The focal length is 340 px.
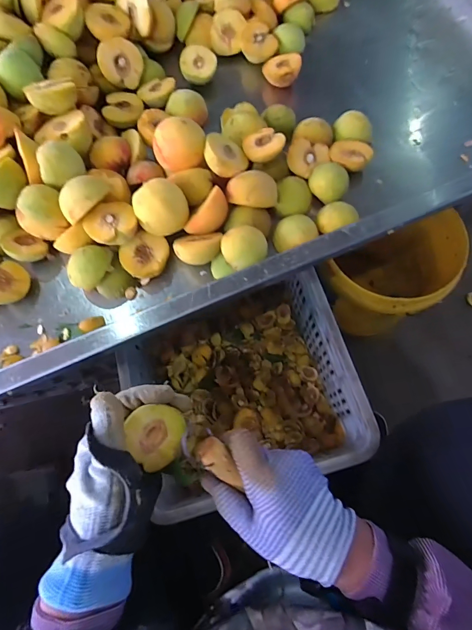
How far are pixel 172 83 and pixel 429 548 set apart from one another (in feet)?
2.250

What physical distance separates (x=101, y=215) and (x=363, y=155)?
368mm

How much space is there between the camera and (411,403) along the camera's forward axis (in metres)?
0.775

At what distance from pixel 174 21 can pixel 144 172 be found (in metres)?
0.339

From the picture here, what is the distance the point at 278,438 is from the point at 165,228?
428 millimetres

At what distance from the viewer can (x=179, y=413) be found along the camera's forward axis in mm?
313

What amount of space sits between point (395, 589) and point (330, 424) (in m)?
0.384

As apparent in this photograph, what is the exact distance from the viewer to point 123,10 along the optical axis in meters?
0.559

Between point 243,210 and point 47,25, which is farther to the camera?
point 47,25

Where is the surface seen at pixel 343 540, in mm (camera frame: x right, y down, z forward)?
(85, 178, 268)

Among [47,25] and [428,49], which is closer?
[47,25]

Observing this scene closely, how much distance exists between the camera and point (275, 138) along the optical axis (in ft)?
1.532

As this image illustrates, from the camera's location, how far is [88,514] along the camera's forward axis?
9.97 inches

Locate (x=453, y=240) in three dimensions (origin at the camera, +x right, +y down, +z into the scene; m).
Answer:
(0.419, -0.144, 0.652)

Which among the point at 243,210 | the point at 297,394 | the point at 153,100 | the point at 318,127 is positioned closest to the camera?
the point at 243,210

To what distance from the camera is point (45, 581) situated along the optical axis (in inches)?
10.04

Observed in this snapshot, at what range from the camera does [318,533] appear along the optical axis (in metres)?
0.268

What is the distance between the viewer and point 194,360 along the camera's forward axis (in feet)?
2.341

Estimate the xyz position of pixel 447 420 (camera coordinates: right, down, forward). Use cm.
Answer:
(24.9, 12.4, 39.7)

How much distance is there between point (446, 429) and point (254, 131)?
1.511ft

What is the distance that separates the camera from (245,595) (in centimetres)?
36.0

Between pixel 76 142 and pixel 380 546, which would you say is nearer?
pixel 380 546

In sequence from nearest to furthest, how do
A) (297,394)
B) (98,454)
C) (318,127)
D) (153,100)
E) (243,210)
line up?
1. (98,454)
2. (243,210)
3. (318,127)
4. (153,100)
5. (297,394)
